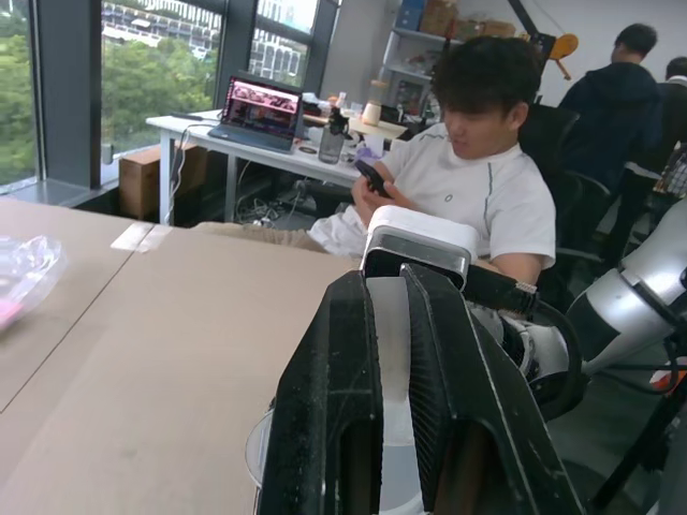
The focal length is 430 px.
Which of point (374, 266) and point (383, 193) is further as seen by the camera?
point (383, 193)

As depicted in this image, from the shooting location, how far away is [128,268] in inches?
20.41

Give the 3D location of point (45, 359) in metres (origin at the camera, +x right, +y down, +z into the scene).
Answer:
(-0.264, 0.088, 0.365)

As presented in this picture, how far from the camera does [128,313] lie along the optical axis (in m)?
0.443

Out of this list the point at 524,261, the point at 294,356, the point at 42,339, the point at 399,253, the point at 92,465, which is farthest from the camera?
the point at 524,261

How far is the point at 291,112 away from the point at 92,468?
1.466 metres

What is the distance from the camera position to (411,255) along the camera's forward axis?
0.146 metres

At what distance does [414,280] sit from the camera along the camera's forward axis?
8.9 cm

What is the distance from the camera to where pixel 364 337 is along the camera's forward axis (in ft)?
0.222

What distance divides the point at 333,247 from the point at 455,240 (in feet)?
2.843

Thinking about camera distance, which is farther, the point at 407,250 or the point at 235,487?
the point at 235,487

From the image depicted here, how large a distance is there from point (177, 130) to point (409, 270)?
1445mm

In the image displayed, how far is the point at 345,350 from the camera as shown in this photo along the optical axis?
66mm

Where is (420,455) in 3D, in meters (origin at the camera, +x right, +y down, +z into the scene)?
(0.012, 0.033, 0.070)

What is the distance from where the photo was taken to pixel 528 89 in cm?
84.2

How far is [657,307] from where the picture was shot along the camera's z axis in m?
0.285

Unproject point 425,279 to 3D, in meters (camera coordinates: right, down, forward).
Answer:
(0.016, 0.004, 0.089)

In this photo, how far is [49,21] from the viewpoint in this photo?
1212 mm

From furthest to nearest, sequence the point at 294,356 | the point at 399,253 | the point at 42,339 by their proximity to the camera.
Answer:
the point at 42,339 > the point at 399,253 > the point at 294,356

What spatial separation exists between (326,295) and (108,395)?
0.345 meters

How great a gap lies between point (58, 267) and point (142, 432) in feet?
0.750

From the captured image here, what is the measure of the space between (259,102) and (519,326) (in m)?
1.460

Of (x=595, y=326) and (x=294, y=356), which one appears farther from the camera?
(x=595, y=326)
